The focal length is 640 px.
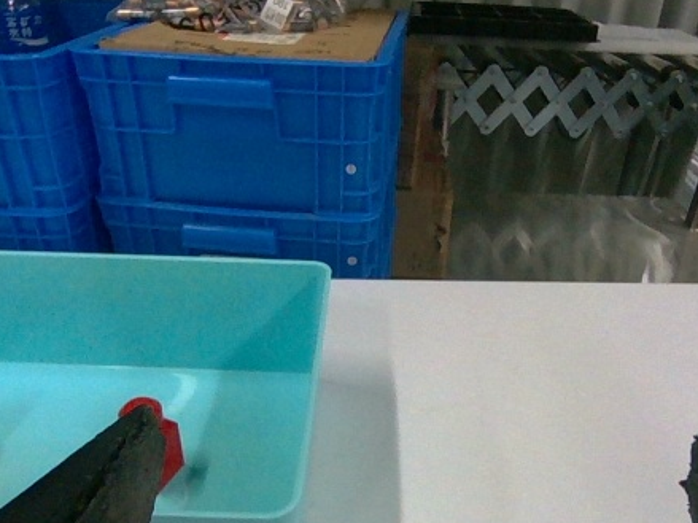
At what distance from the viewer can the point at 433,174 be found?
1.167m

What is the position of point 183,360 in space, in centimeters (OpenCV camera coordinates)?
(-13.2, 7.9, 50.7)

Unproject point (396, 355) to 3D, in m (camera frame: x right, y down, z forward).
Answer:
(0.040, 0.081, 0.544)

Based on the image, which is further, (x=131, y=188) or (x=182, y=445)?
(x=131, y=188)

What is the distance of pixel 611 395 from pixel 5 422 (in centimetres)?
46.0

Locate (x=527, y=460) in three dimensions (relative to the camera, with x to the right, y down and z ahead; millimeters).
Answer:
(125, 140, 440)

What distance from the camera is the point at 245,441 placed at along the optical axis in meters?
0.441

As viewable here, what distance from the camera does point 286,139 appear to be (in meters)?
0.661

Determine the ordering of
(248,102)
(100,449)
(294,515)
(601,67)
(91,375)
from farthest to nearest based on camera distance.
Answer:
(601,67) > (248,102) > (91,375) > (294,515) > (100,449)

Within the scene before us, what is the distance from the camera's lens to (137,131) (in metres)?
0.674

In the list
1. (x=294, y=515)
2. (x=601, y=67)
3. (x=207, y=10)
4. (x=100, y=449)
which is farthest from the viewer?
(x=601, y=67)

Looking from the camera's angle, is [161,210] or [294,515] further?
[161,210]

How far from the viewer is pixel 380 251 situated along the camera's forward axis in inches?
30.99

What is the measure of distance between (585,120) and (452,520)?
1367 millimetres

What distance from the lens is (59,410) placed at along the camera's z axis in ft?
1.523

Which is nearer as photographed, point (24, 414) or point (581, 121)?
point (24, 414)

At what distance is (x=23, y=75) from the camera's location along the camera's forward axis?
61.8cm

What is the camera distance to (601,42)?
162.3cm

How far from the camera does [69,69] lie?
658mm

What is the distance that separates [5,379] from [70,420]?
0.082m

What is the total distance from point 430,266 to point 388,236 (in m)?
0.257

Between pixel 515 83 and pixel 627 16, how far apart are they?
82.7 cm
